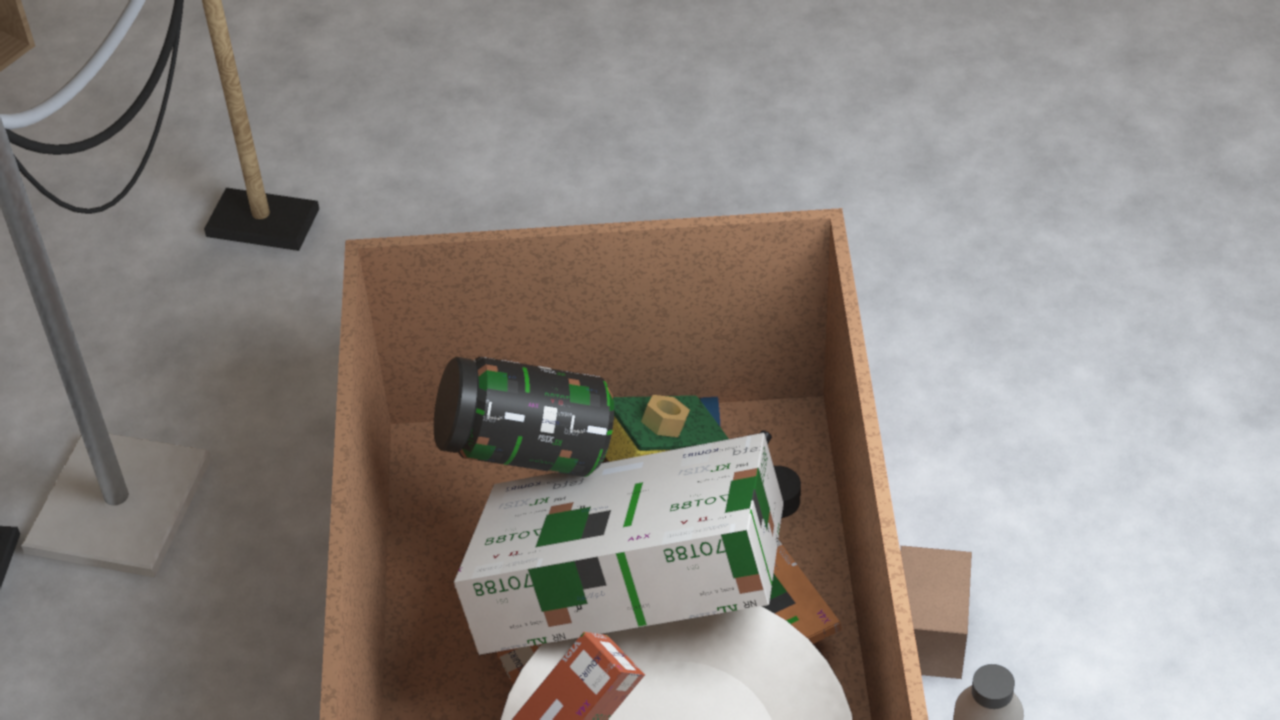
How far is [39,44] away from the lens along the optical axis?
88.87 inches

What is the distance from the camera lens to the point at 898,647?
4.791 feet

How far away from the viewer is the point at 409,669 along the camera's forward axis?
171.1 cm

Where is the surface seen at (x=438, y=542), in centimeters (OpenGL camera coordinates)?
(-16.8, -15.2, -179.5)

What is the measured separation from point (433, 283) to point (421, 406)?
153 mm

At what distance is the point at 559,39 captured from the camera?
223.2 centimetres

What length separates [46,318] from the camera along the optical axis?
164.8 cm

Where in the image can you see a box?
[938,607]

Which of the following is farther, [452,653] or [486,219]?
[486,219]

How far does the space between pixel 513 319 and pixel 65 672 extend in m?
0.459

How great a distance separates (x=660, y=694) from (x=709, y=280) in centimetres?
36.9

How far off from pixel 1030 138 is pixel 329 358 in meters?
0.714

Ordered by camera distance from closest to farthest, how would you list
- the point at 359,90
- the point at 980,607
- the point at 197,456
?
the point at 980,607 → the point at 197,456 → the point at 359,90

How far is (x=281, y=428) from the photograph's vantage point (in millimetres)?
1889

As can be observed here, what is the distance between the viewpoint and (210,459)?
6.116 ft

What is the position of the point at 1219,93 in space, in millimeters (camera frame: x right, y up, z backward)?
(575, 264, -2139)

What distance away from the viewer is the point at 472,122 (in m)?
2.150

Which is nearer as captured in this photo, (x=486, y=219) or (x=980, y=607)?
(x=980, y=607)
